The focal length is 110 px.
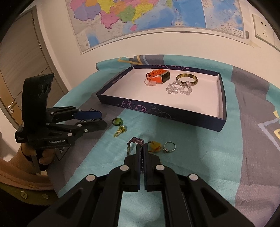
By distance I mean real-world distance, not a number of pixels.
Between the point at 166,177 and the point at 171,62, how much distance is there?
382 mm

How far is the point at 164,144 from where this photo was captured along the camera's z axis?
0.160 metres

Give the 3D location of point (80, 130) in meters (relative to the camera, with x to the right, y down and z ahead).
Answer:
(-0.093, 0.015, 0.147)

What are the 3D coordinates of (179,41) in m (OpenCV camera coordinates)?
(0.134, -0.276, 0.277)

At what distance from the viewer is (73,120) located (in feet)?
0.863

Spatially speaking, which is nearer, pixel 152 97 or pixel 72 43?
pixel 152 97

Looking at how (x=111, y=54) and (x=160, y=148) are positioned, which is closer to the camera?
(x=160, y=148)

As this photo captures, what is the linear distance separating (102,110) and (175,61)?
0.974 ft

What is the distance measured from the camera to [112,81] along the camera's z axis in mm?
303

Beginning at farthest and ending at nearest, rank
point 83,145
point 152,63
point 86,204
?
point 152,63
point 83,145
point 86,204

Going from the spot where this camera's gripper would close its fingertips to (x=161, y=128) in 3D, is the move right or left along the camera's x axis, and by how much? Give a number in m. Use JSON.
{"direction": "right", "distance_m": 0.035}

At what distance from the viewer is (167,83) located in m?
0.271

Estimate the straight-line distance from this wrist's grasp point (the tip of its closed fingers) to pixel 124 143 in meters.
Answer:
0.058

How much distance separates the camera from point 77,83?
970mm

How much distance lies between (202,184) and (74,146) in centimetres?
23.7

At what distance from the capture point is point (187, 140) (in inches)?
6.16

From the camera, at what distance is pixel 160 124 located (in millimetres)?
189

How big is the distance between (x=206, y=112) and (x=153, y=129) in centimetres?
11.1

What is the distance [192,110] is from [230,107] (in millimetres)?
96

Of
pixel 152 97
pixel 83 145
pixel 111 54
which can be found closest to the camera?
pixel 83 145

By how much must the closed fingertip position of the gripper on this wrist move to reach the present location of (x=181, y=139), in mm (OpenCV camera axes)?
(63, -7, 31)

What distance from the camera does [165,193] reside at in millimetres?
52

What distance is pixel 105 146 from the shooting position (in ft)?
0.606

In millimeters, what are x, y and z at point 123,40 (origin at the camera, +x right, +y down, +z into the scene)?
(-77, -365, 384)

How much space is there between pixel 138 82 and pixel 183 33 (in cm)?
24.0

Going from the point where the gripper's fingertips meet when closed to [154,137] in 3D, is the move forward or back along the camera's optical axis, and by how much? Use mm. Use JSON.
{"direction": "forward", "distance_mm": 46}

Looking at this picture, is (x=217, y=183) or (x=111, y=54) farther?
(x=111, y=54)
